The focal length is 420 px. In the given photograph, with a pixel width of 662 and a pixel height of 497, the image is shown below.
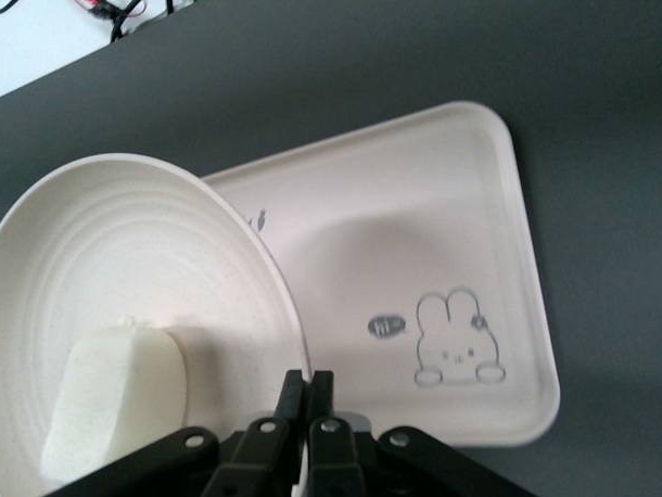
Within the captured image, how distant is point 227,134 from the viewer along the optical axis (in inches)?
14.07

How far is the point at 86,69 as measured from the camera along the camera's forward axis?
426 mm

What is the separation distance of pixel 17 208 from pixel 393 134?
23.0cm

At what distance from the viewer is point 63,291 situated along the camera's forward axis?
22.6 cm

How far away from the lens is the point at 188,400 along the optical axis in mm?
202

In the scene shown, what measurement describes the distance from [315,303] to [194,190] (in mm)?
154

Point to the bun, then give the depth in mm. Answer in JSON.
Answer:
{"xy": [114, 398], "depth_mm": 170}

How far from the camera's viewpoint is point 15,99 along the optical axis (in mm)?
468

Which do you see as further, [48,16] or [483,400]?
[48,16]

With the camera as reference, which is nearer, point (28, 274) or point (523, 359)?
point (28, 274)

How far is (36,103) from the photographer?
454mm

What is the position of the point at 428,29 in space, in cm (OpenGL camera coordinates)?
(6.9, 15.4, -29.7)

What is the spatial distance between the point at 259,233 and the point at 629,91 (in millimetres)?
264

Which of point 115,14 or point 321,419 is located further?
point 115,14

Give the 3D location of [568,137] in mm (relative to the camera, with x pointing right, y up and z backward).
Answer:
(148, 69, -262)

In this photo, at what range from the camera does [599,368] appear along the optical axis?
251 mm

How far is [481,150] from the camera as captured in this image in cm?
27.5

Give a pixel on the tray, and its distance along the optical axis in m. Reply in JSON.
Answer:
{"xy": [434, 230], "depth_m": 0.288}

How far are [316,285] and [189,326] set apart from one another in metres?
0.127
